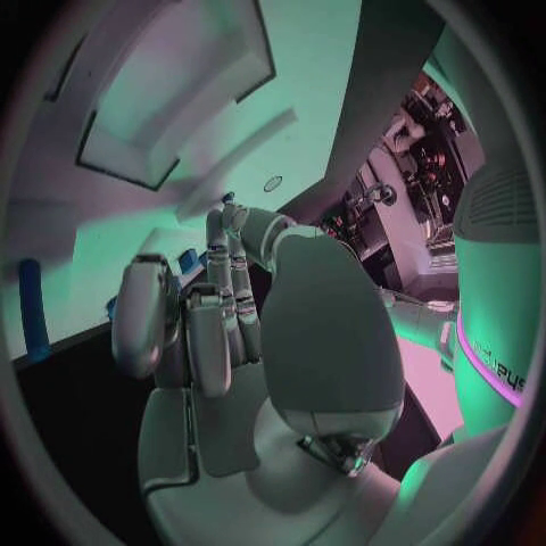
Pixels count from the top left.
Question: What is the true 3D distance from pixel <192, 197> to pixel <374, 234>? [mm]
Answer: Around 1548 millimetres.

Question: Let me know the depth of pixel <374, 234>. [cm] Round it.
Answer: Around 121 centimetres.

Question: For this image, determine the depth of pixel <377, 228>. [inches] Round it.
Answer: Around 47 inches.

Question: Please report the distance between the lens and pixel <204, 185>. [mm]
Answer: Around 101 millimetres.

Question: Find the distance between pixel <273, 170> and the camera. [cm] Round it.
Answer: Around 13 centimetres.

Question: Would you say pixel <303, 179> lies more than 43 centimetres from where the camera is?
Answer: No.

